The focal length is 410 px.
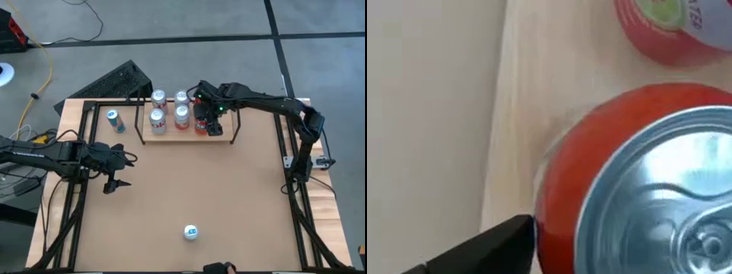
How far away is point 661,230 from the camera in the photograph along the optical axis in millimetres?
74

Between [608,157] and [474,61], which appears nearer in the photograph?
[608,157]

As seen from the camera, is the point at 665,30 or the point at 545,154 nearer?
the point at 665,30

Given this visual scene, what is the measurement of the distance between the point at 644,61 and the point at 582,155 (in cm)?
12.3

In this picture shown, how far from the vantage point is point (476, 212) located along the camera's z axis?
19.9cm

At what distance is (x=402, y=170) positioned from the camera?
0.655 feet

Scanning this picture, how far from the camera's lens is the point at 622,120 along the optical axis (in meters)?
0.080

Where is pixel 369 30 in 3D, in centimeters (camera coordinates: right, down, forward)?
(-8.0, -4.8, 20.7)

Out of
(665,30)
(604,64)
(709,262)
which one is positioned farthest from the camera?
(604,64)

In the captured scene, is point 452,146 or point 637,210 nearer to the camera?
point 637,210

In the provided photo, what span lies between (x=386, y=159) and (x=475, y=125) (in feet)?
0.136

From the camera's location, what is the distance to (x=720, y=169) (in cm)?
7.4

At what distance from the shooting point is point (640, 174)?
0.074 m

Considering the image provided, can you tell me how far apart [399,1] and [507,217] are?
113 mm

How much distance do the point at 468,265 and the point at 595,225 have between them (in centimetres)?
2.4

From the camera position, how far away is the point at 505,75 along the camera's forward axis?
7.60 inches

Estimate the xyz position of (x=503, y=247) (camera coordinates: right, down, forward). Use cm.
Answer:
(-0.9, 2.3, 8.8)

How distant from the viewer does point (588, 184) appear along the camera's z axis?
0.249ft

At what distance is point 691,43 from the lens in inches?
5.63

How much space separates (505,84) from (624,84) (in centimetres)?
5.5

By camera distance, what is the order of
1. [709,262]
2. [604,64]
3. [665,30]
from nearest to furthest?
[709,262]
[665,30]
[604,64]

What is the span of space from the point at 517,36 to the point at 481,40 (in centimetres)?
2.5

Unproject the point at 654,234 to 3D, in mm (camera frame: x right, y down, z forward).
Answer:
(20, 18, 74)
